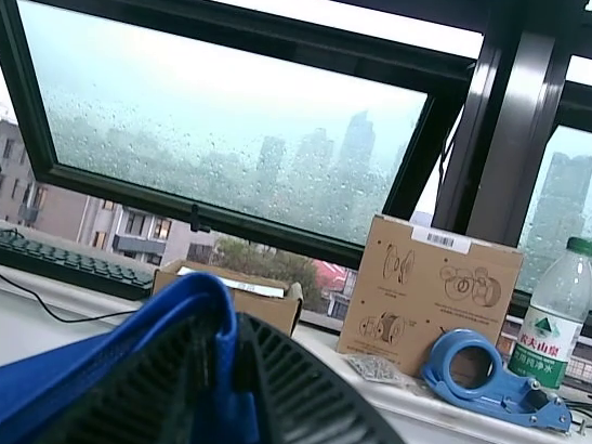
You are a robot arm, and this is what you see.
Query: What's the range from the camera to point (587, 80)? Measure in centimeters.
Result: It's 73.4 cm away.
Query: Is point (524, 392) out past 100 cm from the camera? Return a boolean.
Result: False
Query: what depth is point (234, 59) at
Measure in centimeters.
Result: Roughly 82.4 cm.
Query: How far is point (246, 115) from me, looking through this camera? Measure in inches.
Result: It's about 34.9 in away.
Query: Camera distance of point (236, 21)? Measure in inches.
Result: Looks like 30.1 in.
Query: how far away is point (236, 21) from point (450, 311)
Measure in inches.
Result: Roughly 21.2 in.
